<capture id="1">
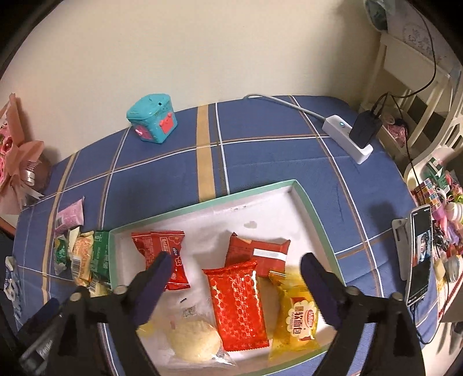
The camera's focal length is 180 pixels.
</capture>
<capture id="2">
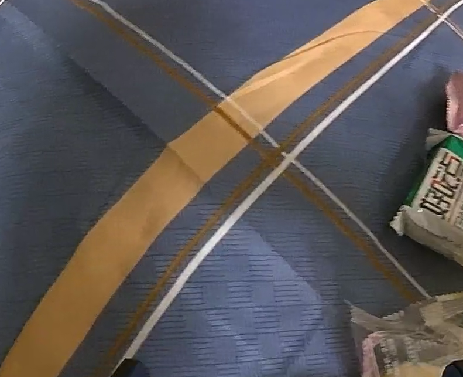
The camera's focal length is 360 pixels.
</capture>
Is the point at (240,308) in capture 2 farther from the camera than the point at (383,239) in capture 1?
no
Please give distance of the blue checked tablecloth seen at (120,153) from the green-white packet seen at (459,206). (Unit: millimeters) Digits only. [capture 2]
164
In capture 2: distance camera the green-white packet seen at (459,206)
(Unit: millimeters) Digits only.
150
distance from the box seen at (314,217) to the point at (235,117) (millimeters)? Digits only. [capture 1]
266
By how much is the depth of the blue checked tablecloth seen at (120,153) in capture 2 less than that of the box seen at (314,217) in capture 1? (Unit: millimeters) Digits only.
53
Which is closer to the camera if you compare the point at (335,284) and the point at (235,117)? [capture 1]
point at (335,284)
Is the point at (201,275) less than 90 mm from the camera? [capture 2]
no
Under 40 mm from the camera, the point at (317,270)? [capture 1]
no
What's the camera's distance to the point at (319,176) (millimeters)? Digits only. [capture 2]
175
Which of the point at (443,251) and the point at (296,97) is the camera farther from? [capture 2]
point at (296,97)
